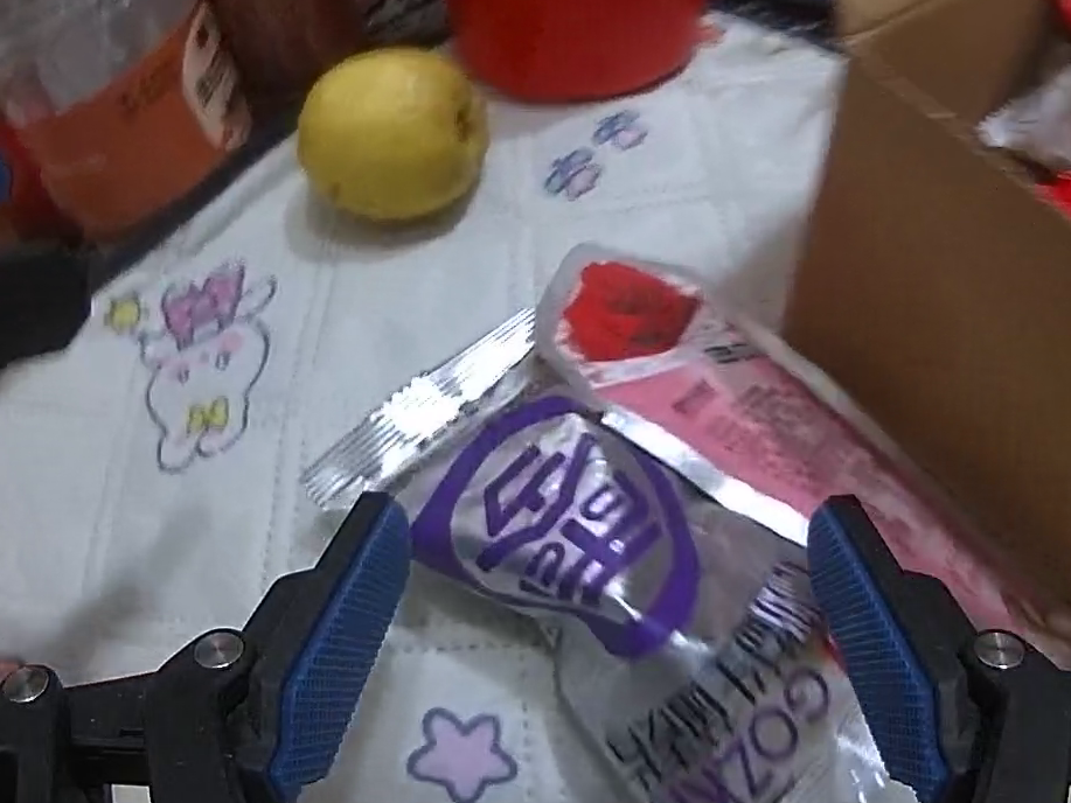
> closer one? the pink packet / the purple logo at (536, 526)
purple logo
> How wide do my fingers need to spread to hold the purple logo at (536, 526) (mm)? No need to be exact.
35
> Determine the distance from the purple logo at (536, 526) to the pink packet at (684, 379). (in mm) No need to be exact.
49
